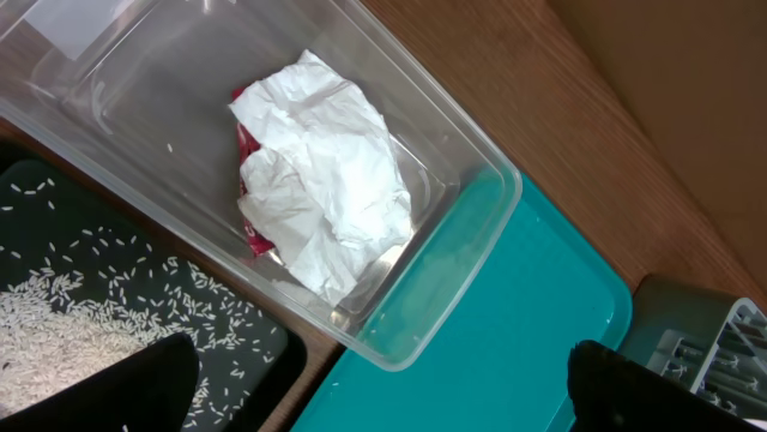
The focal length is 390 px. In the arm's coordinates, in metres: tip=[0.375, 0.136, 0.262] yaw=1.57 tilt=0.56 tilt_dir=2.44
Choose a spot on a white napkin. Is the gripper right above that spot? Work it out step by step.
White napkin: pixel (326, 202)
Spot straight below the gripper: (276, 250)
Error right in the picture ≈ 0.038 m
Error up in the picture ≈ 0.037 m
Picture right, in the arm's axes = (cos(yaw), sin(yaw)) = (cos(1.57), sin(1.57)) = (0.001, 1.000)
Picture up, in the arm's axes = (-sin(yaw), cos(yaw)) = (-1.000, 0.001)
Move = error right × picture right + error up × picture up = 0.038 × (0.001, 1.000) + 0.037 × (-1.000, 0.001) = (-0.037, 0.038) m
Target = tip + move = (0.375, 0.136) + (-0.037, 0.038) = (0.338, 0.174) m
Length of the move = √((-0.037)² + 0.038²) = 0.053 m
Lined up (within 0.02 m)? 0.053 ≥ 0.02, so no
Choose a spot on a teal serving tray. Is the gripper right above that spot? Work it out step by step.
Teal serving tray: pixel (547, 298)
Spot straight below the gripper: (276, 250)
Error right in the picture ≈ 0.315 m
Error up in the picture ≈ -0.073 m
Picture right, in the arm's axes = (cos(yaw), sin(yaw)) = (cos(1.57), sin(1.57)) = (0.001, 1.000)
Picture up, in the arm's axes = (-sin(yaw), cos(yaw)) = (-1.000, 0.001)
Move = error right × picture right + error up × picture up = 0.315 × (0.001, 1.000) + (-0.073) × (-1.000, 0.001) = (0.073, 0.315) m
Target = tip + move = (0.375, 0.136) + (0.073, 0.315) = (0.448, 0.451) m
Length of the move = √(0.073² + 0.315²) = 0.323 m
Lined up (within 0.02 m)? 0.323 ≥ 0.02, so no
